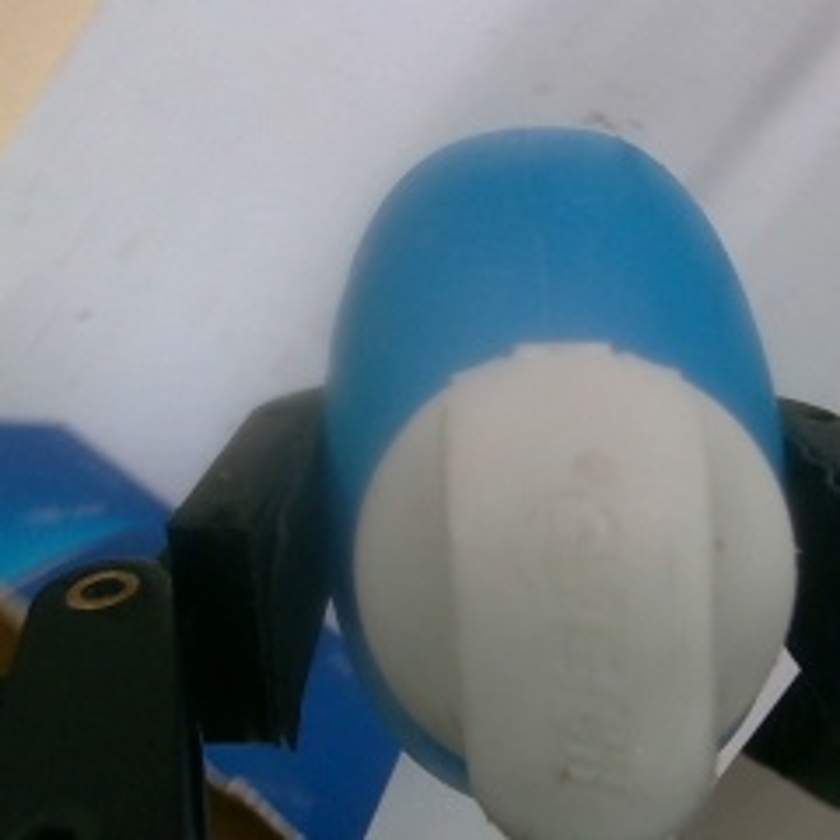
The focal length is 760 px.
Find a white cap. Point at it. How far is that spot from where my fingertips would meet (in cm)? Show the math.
Where the fingertips would meet: at (527, 470), depth ≈ 11.4 cm
White cap: at (579, 575), depth ≈ 5.9 cm
Ahead = object depth − fingertip depth = 5.9 − 11.4 = -5.5 cm
Right of the fingertips ≈ 0.0 cm
Down from the fingertips ≈ 0.5 cm
Total distance = √(ahead² + right² + down²) = √((-5.5)² + 0.0² + 0.5²) = 5.5 cm
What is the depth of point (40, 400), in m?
0.41
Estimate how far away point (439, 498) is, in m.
0.07
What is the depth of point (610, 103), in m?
0.39
